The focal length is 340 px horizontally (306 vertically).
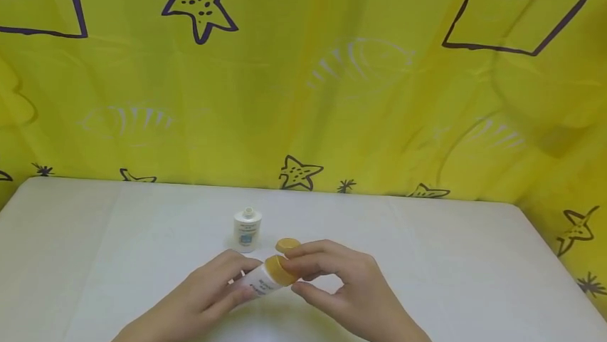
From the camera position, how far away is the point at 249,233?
524 millimetres

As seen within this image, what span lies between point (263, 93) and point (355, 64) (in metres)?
0.140

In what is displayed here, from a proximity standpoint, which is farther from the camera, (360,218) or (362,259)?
(360,218)

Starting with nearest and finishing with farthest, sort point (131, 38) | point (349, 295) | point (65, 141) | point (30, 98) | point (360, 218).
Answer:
point (349, 295)
point (131, 38)
point (30, 98)
point (65, 141)
point (360, 218)

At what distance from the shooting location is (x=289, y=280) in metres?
0.408

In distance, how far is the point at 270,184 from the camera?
0.676m

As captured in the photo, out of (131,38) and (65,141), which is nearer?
(131,38)

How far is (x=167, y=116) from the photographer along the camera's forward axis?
52.6 centimetres

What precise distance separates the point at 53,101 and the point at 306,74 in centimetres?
39.4

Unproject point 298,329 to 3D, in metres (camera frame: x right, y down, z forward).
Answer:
(-0.010, 0.249, 0.497)

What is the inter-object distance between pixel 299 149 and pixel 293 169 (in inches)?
2.19

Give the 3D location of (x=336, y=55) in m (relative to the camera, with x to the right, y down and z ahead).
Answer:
(0.046, -0.179, 0.474)

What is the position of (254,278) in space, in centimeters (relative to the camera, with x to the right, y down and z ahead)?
(-6.0, 14.4, 41.3)

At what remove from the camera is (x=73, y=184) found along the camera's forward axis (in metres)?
0.582

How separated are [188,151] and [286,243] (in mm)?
252

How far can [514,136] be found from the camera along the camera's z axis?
624mm

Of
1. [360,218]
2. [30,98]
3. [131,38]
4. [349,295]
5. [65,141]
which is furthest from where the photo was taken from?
[360,218]

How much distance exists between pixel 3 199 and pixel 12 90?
0.899 feet

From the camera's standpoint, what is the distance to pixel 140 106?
49.7 cm

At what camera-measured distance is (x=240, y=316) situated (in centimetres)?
48.5

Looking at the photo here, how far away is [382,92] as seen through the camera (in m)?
0.529

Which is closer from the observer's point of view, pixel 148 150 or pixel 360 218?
pixel 148 150

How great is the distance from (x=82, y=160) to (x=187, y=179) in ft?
0.659
